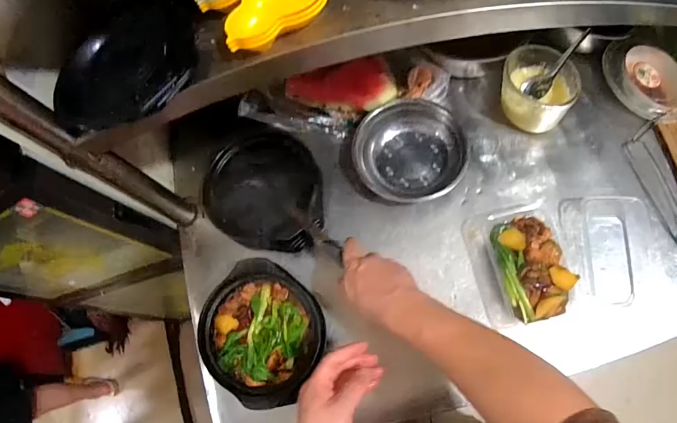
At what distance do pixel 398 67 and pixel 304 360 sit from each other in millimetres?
497

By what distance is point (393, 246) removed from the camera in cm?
61.6

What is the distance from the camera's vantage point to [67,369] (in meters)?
1.49

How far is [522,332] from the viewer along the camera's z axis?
1.709 feet

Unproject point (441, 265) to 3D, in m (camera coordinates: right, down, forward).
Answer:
(0.146, 0.074, 0.595)

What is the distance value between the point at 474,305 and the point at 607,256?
0.734 ft

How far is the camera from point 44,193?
1.458 feet

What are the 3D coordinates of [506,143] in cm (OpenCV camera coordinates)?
(26.0, -11.5, 63.6)

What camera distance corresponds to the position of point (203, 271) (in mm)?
667

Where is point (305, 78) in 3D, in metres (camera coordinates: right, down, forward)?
(-0.054, -0.217, 0.671)

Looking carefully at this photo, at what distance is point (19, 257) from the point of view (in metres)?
0.53

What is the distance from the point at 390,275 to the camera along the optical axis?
0.47 m

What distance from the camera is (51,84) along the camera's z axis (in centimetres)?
39.2

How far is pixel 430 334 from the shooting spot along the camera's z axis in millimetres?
367
